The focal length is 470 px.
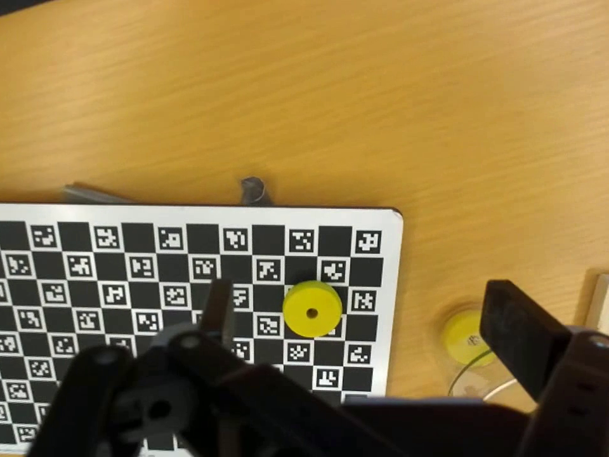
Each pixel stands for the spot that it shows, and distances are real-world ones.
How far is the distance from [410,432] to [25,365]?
31.5 cm

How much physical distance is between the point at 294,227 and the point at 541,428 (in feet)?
0.678

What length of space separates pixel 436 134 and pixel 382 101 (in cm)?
3.8

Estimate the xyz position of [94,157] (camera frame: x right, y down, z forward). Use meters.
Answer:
(-0.133, -0.045, 0.287)

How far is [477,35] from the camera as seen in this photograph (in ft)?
0.888

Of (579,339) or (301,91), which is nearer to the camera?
(579,339)

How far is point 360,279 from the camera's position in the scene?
0.956 feet

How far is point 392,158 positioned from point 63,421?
0.789ft

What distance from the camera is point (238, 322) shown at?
30.1cm

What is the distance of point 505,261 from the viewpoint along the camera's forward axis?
1.008ft

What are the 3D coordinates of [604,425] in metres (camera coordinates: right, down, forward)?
(0.052, 0.034, 0.085)

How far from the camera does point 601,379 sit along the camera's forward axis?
98 mm

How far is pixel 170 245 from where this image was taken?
28.2cm

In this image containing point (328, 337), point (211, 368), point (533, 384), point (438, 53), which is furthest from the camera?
point (328, 337)

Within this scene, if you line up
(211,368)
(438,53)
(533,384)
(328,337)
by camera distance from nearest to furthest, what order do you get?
1. (211,368)
2. (533,384)
3. (438,53)
4. (328,337)

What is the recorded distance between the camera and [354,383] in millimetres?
318

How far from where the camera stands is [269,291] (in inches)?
11.56

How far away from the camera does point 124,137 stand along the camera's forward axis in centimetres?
28.4

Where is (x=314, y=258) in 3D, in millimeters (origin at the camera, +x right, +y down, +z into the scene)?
(6, 18, 286)

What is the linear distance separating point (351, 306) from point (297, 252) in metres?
0.051

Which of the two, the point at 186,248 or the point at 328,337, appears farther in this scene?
the point at 328,337

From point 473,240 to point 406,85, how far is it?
106mm

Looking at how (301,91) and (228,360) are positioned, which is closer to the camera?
(228,360)
